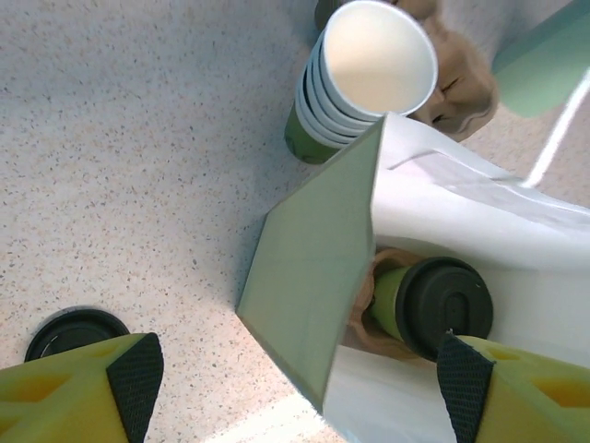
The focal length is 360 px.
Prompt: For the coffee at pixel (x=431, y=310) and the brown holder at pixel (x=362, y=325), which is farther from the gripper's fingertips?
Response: The brown holder.

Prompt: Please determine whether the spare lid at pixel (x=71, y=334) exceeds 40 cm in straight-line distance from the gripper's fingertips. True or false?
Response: False.

